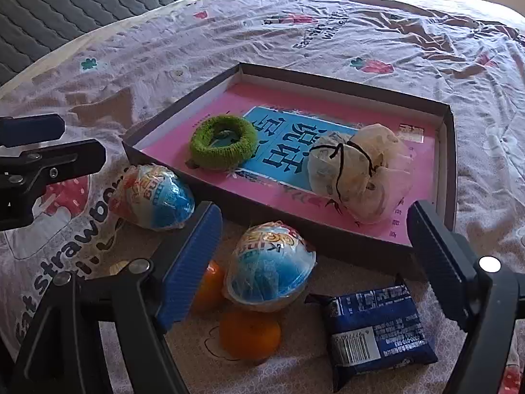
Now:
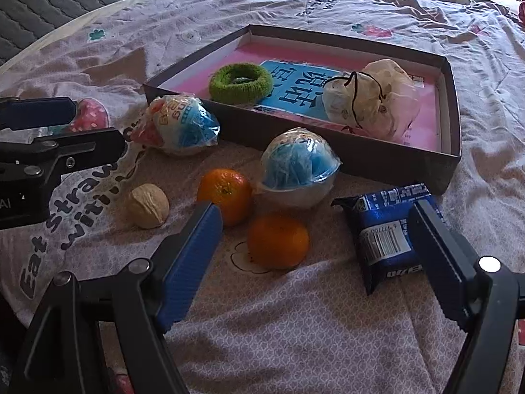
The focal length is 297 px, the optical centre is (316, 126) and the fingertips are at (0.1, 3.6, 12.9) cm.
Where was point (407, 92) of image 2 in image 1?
[399, 165]
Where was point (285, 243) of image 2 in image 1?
[255, 339]
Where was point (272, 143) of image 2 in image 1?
[241, 243]
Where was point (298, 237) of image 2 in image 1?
[268, 334]
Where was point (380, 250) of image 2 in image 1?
[348, 356]
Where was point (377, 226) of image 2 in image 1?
[349, 332]
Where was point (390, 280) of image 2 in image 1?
[359, 377]
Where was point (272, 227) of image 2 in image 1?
[243, 323]
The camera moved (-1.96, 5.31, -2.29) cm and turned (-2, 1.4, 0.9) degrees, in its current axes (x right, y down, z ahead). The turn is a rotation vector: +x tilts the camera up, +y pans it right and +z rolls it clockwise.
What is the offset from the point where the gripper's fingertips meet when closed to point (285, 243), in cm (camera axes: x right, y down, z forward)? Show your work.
Match in image 1: (255, 339)
Lens distortion: too large to triangulate
Depth by eye ≈ 16.2 cm
Right of the camera ≈ -1.8 cm
Down from the camera ≈ 6.8 cm
Offset = (right, down, depth) - fingertips = (-1.8, 6.8, 16.2) - (0.1, 3.6, 12.9) = (-1.9, 3.2, 3.3) cm
Between the fingers? no
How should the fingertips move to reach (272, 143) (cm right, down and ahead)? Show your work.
Match in image 1: (241, 243)
Lens distortion: too large to triangulate
Depth by eye ≈ 18.4 cm
Right of the camera = (x - centre x) * depth / focal length = (272 - 316) * 18.4 / 297 = -2.7 cm
Down from the camera = (y - centre y) * depth / focal length = (143 - 126) * 18.4 / 297 = 1.1 cm
Offset = (right, down, depth) - fingertips = (-2.7, 1.1, 18.4) - (0.1, 3.6, 12.9) = (-2.8, -2.5, 5.5) cm
Between the fingers? no
